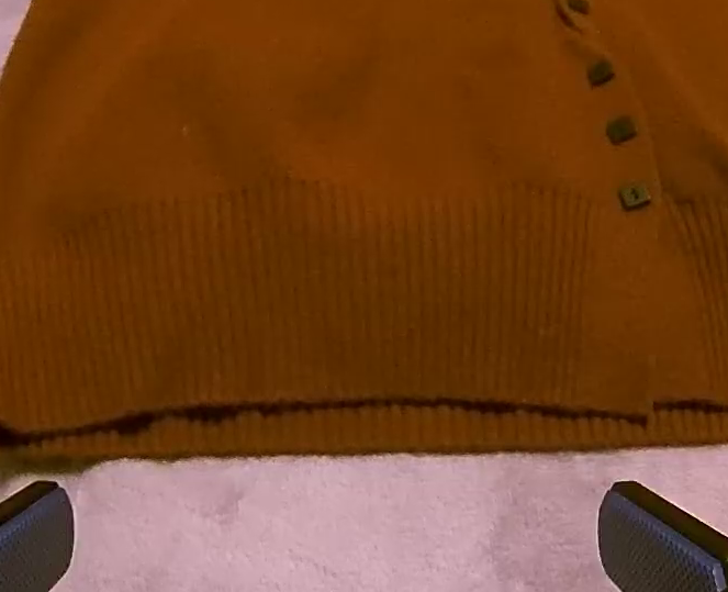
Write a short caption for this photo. A knitted garment lies spread out on a soft, pale surface in front of a gripper.
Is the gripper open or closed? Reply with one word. Open
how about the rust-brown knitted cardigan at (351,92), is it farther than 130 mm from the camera yes
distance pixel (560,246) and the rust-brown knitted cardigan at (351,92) 92 mm
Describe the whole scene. A rust-brown knitted cardigan with a ribbed hem and a line of dark square buttons is laid flat on a fuzzy pinkish-lilac cloth. Two dark, textured gripper fingers show at the lower left and lower right corners, with nothing between them but the cloth.
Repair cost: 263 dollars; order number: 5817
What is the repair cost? The repair cost is 263 dollars.
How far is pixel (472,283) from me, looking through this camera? 242 mm
